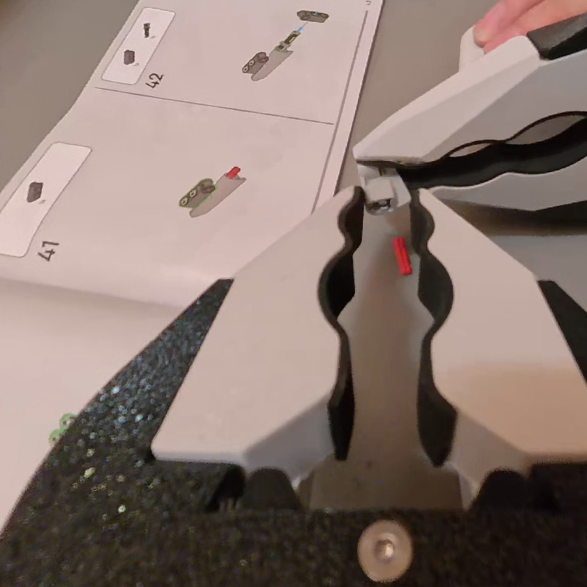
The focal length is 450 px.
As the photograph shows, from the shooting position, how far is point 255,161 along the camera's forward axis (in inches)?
7.85

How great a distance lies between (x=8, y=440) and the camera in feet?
0.51

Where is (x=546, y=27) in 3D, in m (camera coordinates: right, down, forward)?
(0.071, -0.075, 0.107)

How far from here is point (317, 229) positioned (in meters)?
0.11

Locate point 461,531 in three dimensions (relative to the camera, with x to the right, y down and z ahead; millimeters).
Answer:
(20, 27, 52)

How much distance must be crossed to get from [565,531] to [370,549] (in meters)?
0.02

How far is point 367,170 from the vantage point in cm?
15.0

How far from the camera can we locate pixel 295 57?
0.22 metres

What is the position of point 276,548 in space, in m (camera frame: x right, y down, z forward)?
(-0.001, 0.028, 0.055)

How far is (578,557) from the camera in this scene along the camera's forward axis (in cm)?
4.8

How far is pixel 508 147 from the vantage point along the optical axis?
141mm

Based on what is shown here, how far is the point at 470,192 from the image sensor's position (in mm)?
143

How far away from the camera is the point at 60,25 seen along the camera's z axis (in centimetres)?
24.7
